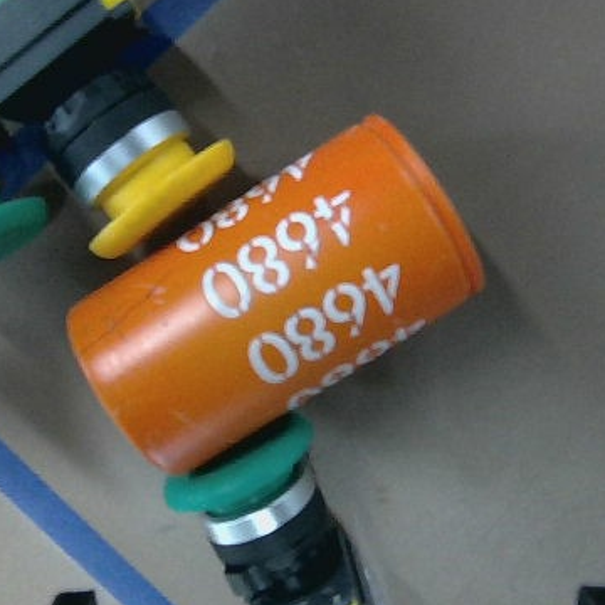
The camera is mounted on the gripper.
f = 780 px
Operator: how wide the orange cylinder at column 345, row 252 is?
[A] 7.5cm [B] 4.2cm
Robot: B
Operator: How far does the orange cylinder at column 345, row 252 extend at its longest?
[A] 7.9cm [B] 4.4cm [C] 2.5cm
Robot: A
